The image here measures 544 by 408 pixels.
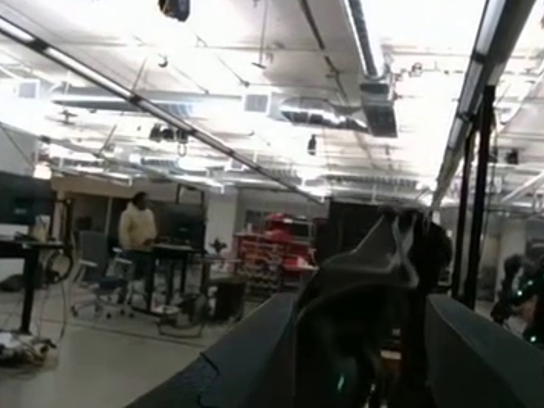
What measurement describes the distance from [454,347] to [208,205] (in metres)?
5.817

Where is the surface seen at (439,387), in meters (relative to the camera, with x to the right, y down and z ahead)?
(0.032, 0.035, 0.090)

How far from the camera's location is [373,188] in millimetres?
5593

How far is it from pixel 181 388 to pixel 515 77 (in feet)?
13.832

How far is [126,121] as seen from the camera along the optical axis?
19.263 feet

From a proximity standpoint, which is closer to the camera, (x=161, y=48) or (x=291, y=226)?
(x=161, y=48)

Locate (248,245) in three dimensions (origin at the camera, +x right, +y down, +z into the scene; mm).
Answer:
(-250, 467, 5575)

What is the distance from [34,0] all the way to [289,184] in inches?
116.93

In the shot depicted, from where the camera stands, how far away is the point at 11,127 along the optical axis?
5.596 metres

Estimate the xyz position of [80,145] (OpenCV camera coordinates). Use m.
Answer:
(-2.121, -0.637, 5.812)

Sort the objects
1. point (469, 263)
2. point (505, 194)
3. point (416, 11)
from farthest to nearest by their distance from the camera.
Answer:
point (505, 194) → point (416, 11) → point (469, 263)

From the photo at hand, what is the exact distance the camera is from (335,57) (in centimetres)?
437.9

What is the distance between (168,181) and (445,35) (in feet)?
11.696

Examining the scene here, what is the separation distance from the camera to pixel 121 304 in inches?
221.10

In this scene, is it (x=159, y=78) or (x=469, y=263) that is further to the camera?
(x=159, y=78)

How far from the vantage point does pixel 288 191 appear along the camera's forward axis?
5.871 meters

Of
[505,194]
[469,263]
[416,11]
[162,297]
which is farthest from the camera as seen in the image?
[162,297]

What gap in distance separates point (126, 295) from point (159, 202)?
1104 millimetres

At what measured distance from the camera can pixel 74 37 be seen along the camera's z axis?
183.99 inches

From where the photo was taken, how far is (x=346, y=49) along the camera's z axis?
422.4cm

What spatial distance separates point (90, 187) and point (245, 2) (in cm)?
295.0

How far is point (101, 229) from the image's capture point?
5.606 meters
